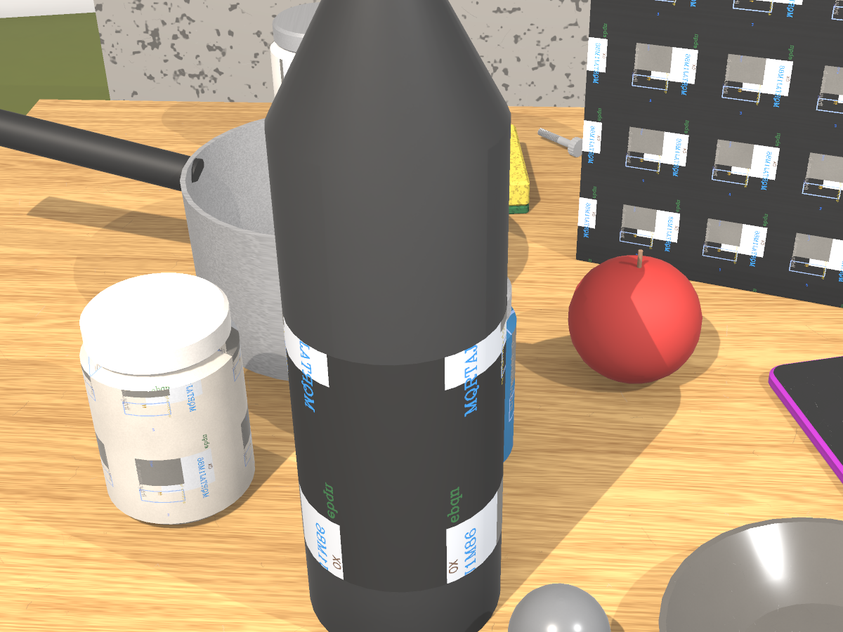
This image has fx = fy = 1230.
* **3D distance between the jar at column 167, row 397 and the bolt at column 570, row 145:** 469 millimeters
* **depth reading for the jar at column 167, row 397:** 552 millimeters
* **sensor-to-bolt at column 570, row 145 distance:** 927 millimeters
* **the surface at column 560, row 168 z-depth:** 919 millimeters
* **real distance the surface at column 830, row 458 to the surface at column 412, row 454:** 264 millimeters
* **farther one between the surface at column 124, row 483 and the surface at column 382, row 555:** the surface at column 124, row 483
